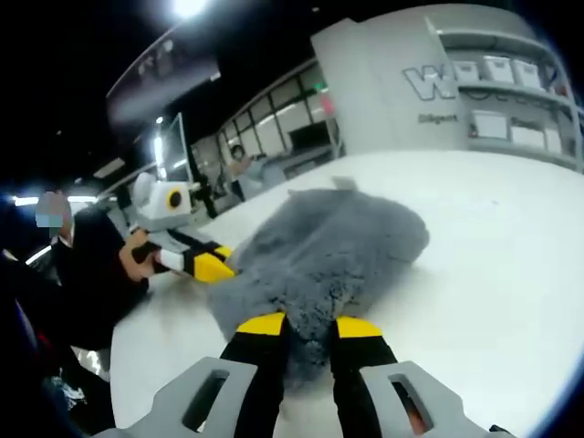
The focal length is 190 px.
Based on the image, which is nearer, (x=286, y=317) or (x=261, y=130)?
(x=286, y=317)

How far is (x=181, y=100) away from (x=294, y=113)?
12.469 feet

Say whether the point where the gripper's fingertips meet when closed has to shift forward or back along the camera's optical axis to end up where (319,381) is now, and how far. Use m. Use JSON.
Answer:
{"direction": "back", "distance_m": 0.024}

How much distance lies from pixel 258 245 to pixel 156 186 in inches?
6.50

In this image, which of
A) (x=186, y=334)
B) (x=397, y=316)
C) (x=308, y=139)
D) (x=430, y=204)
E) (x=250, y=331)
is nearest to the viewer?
(x=250, y=331)

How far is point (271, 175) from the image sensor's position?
231.7cm

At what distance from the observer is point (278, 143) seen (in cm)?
433.5

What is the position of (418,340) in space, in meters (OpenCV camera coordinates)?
(0.089, 0.088, 0.111)

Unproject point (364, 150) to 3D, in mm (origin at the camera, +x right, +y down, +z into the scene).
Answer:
(904, -1145, 2604)

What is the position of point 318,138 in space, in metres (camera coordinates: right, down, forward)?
(0.296, -1.705, 3.414)

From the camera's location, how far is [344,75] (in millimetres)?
2103

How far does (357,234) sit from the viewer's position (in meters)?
0.144

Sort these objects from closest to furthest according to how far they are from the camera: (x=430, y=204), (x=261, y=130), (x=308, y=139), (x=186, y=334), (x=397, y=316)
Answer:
(x=397, y=316) < (x=186, y=334) < (x=430, y=204) < (x=308, y=139) < (x=261, y=130)

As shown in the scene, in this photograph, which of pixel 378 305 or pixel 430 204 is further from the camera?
pixel 430 204

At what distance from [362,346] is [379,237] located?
8.9 cm

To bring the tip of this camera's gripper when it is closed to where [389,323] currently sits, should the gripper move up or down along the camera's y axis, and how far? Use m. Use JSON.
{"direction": "down", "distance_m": 0.026}

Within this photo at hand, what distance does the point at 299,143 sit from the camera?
3755 mm

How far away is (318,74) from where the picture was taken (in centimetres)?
282.0

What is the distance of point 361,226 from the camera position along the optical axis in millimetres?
149

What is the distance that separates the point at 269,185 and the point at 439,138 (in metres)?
2.306

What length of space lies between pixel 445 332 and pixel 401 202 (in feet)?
0.891

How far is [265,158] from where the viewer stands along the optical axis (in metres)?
2.447

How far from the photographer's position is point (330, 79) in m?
2.249

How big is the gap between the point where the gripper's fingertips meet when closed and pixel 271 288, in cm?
3.6

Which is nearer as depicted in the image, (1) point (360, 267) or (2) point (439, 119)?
(1) point (360, 267)

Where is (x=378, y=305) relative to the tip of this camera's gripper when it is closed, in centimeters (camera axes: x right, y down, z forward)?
(5.8, 1.6, 3.1)

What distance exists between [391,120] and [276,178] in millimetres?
1722
